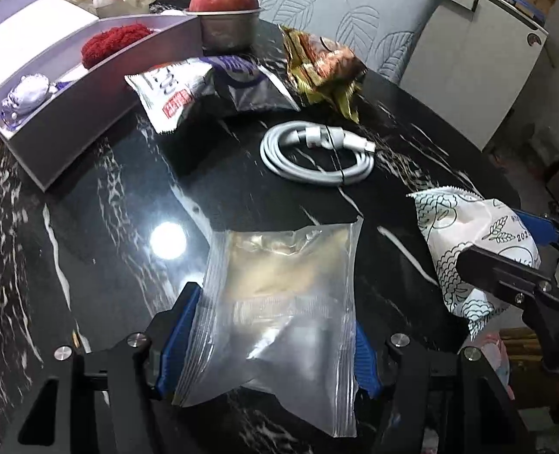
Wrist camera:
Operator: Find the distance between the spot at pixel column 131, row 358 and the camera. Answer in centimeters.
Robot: It's about 6.3 cm away.
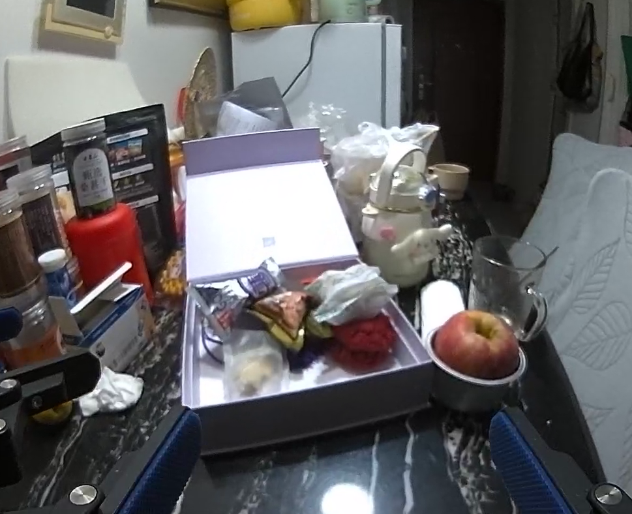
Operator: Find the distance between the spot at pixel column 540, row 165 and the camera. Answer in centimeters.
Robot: It's about 287.2 cm away.
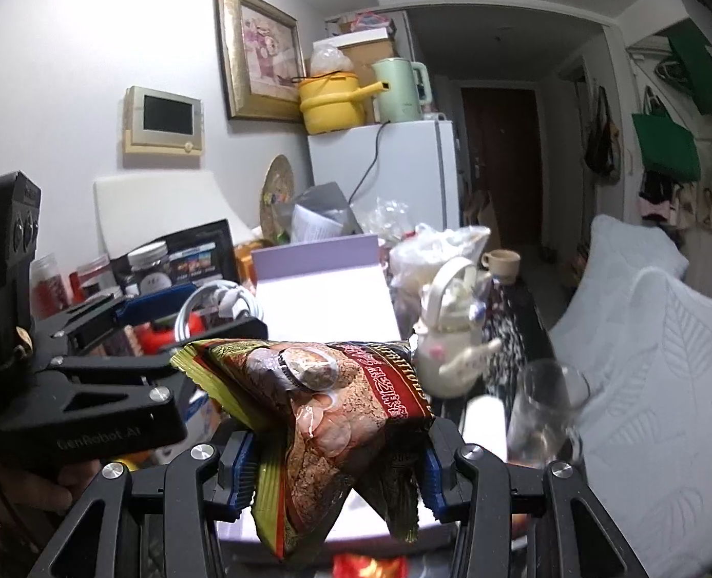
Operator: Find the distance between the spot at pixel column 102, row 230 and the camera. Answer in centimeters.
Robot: It's about 43.4 cm away.
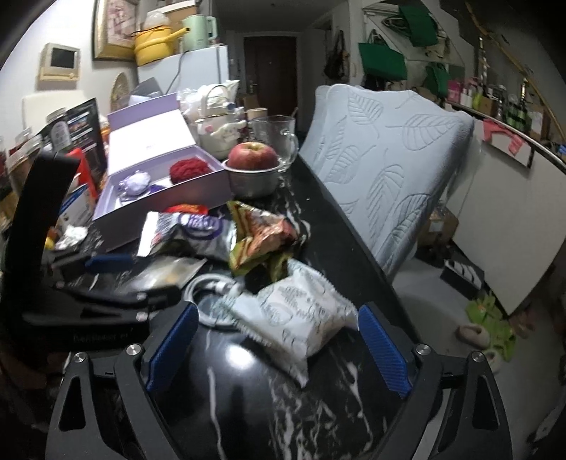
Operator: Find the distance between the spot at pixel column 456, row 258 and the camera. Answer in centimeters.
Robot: It's about 109.6 cm away.
